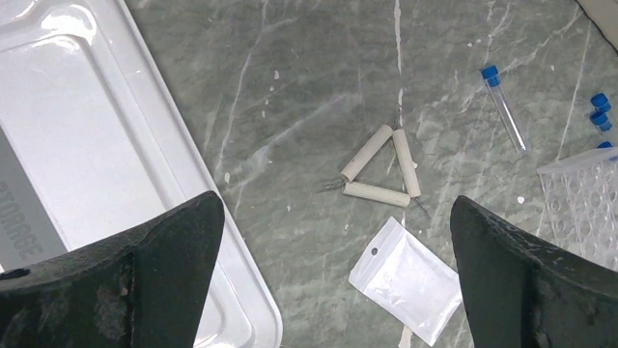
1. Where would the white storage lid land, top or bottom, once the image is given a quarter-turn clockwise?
top
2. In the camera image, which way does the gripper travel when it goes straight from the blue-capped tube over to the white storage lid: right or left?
left
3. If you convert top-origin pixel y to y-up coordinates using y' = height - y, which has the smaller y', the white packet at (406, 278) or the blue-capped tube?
the white packet
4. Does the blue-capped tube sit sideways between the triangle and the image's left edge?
no
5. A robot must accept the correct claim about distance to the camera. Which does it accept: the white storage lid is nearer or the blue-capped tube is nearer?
the white storage lid is nearer
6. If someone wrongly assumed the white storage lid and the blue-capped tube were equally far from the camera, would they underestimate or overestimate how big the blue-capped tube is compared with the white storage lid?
underestimate
